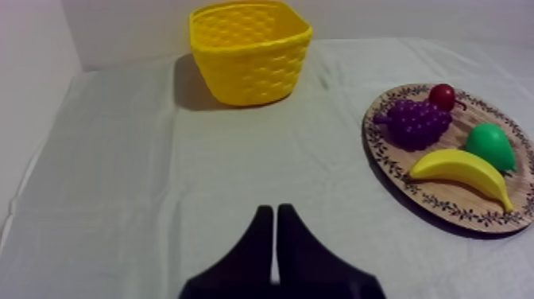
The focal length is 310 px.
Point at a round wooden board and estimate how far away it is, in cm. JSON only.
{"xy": [449, 199], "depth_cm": 33.3}
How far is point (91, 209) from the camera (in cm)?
35.1
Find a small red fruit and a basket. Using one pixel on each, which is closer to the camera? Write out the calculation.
Small red fruit: at (442, 98), depth ≈ 44.6 cm
Basket: at (251, 36), depth ≈ 62.1 cm
Comparison: 44.6 < 62.1
Closer: small red fruit
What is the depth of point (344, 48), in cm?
65.0
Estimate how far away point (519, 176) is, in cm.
35.1
